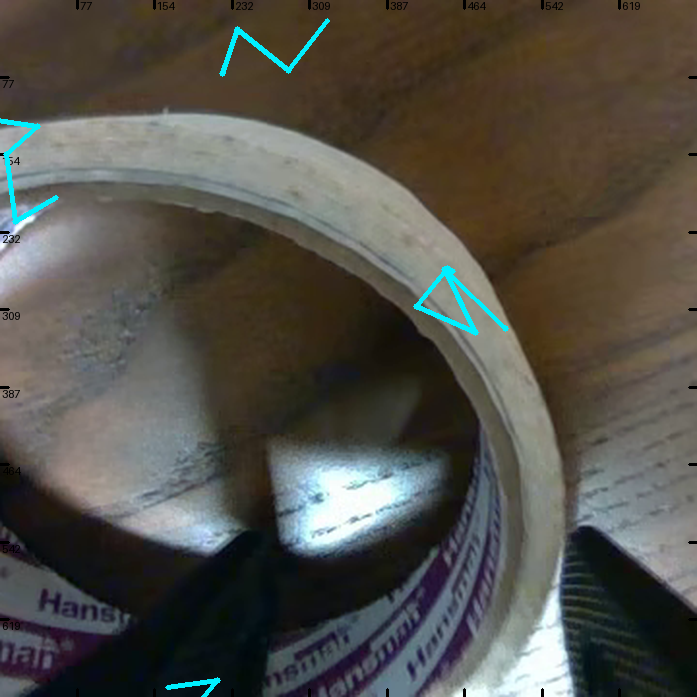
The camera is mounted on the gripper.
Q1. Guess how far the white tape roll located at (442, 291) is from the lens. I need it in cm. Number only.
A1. 6.5

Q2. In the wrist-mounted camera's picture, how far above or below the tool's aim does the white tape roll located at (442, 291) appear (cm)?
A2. up 4.9

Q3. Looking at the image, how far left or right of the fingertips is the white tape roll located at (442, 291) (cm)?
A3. right 0.3

